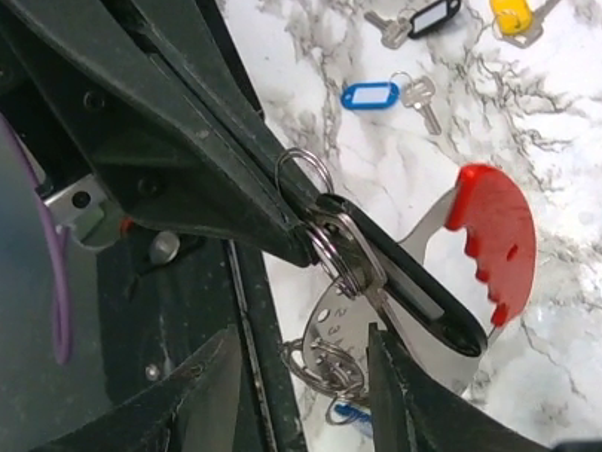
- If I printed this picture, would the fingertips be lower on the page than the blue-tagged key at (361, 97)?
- Yes.
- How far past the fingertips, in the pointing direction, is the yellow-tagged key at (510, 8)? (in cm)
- The along-axis distance from the fingertips to the yellow-tagged key at (510, 8) works out to 31.5 cm.
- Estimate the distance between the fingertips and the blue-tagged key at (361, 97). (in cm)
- The gap from the gripper tips to the blue-tagged key at (361, 97) is around 32.5 cm.
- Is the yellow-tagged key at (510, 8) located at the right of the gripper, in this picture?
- Yes
